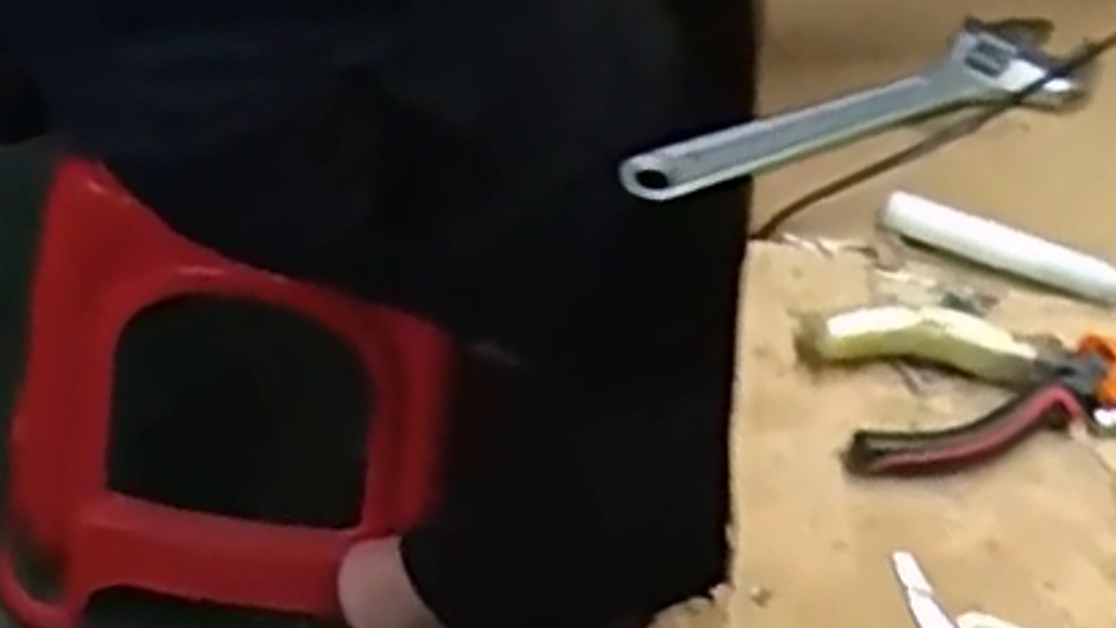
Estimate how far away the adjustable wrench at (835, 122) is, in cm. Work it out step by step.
Opposite edges: (620, 177), (1092, 68)
True size across the line of sight: about 20.9 cm
Size in pixels = sqrt((1092 - 620)^2 + (177 - 68)^2) = 484 px
Focal length: about 1580 px
Depth = focal length * true size / size in pixels = 1580 * 20.9 / 484 = 68.2 cm
